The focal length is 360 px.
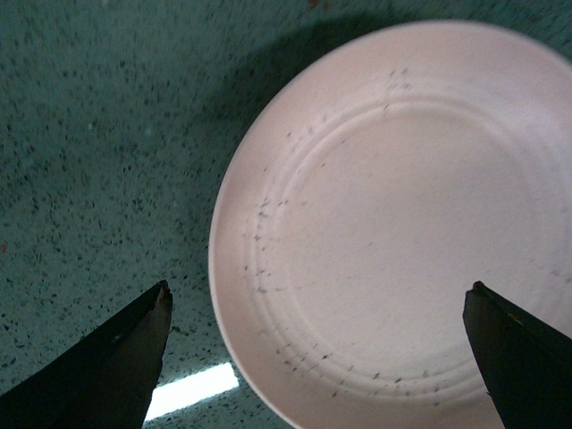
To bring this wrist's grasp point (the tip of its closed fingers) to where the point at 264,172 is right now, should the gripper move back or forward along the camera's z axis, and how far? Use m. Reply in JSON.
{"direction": "forward", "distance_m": 0.076}

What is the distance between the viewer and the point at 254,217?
18.4 centimetres

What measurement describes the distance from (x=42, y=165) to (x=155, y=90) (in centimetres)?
7.0

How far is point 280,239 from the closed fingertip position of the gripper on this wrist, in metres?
0.095

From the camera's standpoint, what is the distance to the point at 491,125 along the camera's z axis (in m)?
0.194

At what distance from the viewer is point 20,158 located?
18.1 centimetres

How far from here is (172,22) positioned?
0.180 meters

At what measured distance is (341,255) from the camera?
0.199 meters

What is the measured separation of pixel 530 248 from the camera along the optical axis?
20.6 cm

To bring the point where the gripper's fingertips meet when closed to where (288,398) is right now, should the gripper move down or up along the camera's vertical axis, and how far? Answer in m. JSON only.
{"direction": "down", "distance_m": 0.072}

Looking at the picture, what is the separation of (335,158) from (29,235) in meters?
0.166

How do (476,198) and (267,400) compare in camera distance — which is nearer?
(267,400)

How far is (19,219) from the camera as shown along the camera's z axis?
18.4 cm

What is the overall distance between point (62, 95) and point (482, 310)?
0.205m

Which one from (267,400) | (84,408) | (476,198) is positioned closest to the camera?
(84,408)

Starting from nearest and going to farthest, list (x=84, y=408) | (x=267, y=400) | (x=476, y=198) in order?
(x=84, y=408) < (x=267, y=400) < (x=476, y=198)

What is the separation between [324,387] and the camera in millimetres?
200

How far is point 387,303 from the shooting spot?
20.3cm

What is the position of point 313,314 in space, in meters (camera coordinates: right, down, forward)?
(0.016, 0.053, 0.201)

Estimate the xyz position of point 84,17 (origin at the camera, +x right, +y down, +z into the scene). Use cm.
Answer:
(-10.0, -10.1, 17.6)

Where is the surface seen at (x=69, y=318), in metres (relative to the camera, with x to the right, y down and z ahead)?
(-0.117, 0.054, 0.192)

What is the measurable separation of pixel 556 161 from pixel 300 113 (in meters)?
0.145

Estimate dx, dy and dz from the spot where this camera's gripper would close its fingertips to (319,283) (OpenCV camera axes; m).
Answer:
(0.010, 0.014, 0.098)

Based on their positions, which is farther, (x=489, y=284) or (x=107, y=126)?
(x=489, y=284)

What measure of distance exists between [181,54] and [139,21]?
0.026 meters

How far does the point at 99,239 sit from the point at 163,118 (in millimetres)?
73
